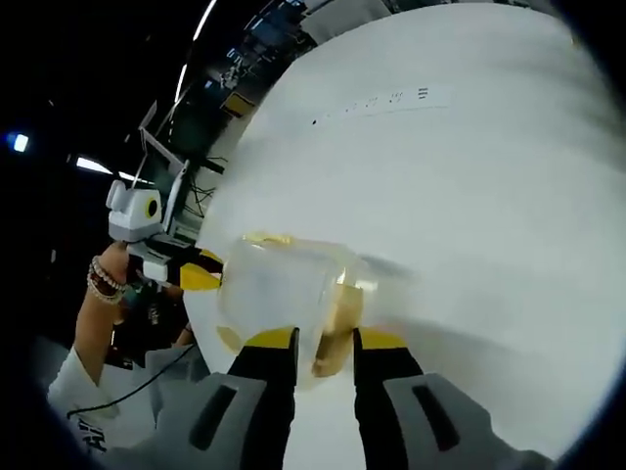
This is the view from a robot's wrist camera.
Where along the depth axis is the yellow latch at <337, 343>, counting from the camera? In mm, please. About 116 millimetres.
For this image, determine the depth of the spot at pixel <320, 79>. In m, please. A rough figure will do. About 0.44 metres.
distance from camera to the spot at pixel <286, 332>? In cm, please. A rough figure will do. About 10 centimetres.
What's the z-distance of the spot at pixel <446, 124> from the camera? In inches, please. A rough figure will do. About 7 inches.
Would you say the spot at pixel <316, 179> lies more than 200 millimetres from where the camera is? Yes.
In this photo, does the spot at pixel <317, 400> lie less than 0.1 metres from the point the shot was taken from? No.
